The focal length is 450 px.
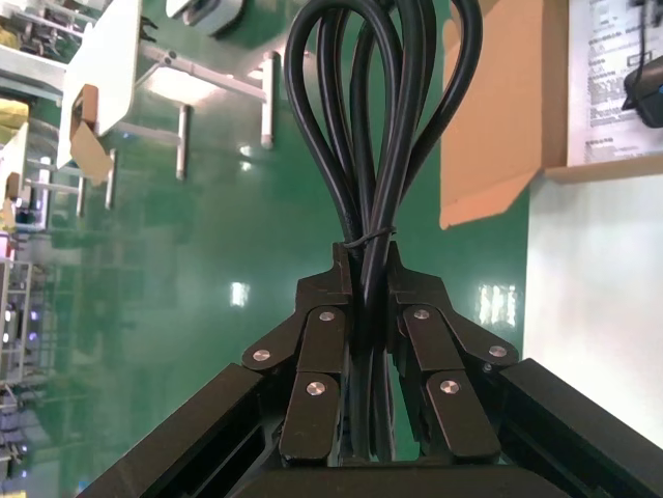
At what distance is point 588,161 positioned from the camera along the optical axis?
43.6 cm

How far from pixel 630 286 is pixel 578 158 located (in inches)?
5.23

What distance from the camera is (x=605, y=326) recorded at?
41.5cm

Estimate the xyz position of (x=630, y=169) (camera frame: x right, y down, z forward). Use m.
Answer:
(0.271, -0.072, 0.403)

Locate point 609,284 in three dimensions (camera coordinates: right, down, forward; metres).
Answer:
(0.261, 0.034, 0.416)

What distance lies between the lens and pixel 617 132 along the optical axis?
0.42 metres

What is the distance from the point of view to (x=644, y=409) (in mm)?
390

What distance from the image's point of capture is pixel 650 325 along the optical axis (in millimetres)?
392

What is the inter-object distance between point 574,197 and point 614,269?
79 millimetres

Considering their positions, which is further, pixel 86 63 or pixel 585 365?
pixel 86 63

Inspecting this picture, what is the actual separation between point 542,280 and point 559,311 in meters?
0.04

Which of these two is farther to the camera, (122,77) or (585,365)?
(122,77)

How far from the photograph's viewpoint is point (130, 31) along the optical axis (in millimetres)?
874

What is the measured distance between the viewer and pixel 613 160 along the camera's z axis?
1.384 ft

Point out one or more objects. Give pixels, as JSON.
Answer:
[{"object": "power cord", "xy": [373, 123]}]

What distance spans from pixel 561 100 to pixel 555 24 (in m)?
0.08

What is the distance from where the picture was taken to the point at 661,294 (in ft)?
1.28
